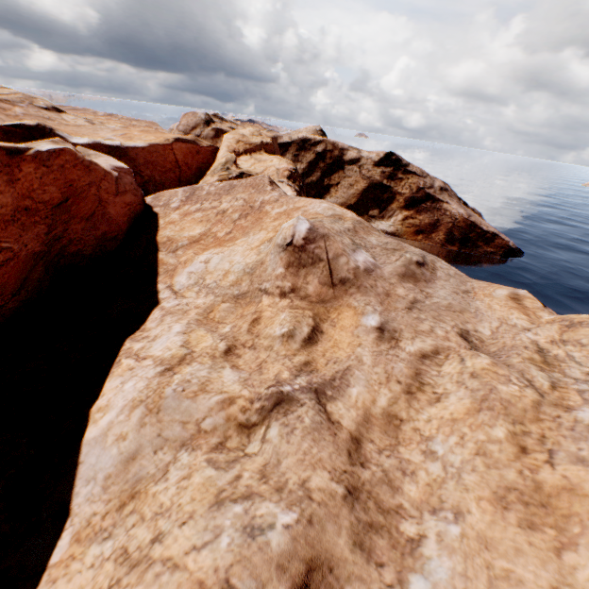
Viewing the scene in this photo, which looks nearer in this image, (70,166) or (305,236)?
(305,236)

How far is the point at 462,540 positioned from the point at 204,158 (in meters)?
36.0

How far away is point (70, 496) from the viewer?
753 centimetres

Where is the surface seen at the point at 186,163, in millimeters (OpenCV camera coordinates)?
(-11293, -13662, 31388)

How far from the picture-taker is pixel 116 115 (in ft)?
186

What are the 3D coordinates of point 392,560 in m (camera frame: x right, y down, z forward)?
(1.97, 5.37, 6.15)

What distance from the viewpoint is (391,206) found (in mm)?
40951

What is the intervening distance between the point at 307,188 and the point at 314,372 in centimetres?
3826

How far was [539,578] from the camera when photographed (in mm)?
5617

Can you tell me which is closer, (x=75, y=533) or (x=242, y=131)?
(x=75, y=533)

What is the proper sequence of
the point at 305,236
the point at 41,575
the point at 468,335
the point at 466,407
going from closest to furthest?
the point at 41,575, the point at 466,407, the point at 468,335, the point at 305,236

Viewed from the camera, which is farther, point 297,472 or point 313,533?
point 297,472

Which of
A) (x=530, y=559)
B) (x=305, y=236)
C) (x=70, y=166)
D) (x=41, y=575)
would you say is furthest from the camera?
(x=70, y=166)

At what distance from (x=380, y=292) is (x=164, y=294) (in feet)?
33.4

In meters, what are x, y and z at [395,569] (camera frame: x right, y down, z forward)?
(1.97, 5.40, 5.97)

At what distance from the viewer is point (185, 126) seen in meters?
47.1

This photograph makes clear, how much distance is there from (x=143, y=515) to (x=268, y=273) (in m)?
9.20

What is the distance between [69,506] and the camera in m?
7.38

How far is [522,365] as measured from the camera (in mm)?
9447

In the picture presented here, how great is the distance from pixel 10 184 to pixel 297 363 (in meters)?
12.4

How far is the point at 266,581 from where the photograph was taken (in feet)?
17.4

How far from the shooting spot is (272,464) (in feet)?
24.6

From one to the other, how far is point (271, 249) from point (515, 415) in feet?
34.8
